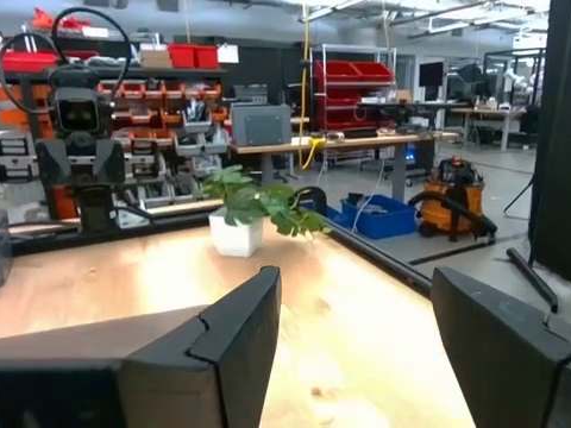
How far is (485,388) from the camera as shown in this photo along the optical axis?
2.96 inches

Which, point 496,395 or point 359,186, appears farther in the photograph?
point 359,186

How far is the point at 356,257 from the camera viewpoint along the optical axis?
577 millimetres

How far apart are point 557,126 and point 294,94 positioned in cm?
322.7

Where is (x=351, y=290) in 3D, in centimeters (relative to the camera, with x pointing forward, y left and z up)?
(48.4, -8.5, -9.7)

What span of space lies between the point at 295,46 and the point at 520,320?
5.120 metres

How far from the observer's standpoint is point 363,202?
3.029m

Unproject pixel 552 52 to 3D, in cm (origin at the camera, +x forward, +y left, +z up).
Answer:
(191.2, -141.9, 85.8)

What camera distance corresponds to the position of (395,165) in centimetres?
313.2

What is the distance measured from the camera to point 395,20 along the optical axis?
5.022 metres

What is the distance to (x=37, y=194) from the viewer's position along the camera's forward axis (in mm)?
2452

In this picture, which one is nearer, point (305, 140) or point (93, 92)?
point (93, 92)

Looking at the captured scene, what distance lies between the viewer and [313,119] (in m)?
4.256

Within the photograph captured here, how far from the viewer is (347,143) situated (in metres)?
2.569

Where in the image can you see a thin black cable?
(91, 11)

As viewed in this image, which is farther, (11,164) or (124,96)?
(124,96)

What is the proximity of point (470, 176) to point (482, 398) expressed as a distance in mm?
2862

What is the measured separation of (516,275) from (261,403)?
2483 mm
